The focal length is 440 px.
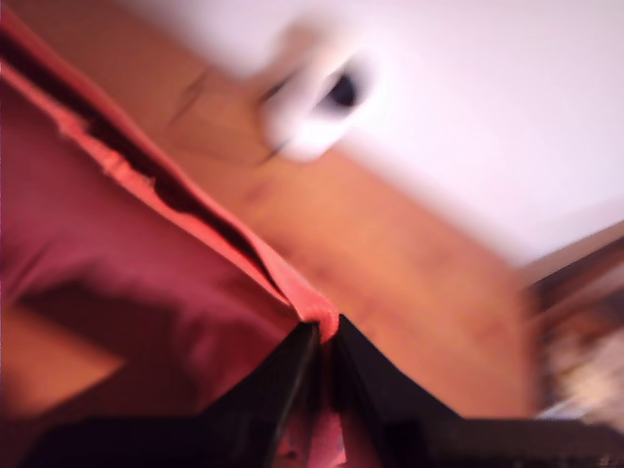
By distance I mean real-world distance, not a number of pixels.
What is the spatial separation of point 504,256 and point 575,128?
211 millimetres

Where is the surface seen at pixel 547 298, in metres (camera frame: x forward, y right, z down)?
(0.619, 0.318, 0.090)

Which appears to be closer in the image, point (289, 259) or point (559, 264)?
point (289, 259)

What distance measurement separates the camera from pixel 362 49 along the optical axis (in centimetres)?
44.5

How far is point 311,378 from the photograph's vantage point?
4.37 inches

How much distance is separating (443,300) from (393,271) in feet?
0.232

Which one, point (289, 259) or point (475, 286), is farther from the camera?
point (475, 286)

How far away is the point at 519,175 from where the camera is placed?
0.508m

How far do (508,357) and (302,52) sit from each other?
16.14 inches

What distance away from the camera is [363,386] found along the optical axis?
0.089m

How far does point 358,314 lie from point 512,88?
0.268 meters

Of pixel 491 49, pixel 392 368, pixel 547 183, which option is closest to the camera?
pixel 392 368

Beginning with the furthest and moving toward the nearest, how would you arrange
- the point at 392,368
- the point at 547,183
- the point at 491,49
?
the point at 547,183 > the point at 491,49 > the point at 392,368

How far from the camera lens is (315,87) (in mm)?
477

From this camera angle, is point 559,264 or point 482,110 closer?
point 482,110

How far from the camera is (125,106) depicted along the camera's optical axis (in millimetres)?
421

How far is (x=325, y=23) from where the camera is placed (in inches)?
17.24

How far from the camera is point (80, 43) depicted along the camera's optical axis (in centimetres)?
43.6

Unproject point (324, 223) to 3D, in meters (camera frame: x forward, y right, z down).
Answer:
(0.473, 0.007, -0.011)

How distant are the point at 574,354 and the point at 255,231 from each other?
44.0cm

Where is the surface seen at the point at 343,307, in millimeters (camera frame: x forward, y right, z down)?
(421, 24, 70)

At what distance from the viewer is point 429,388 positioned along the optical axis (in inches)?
16.58

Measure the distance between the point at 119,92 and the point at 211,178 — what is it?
121mm
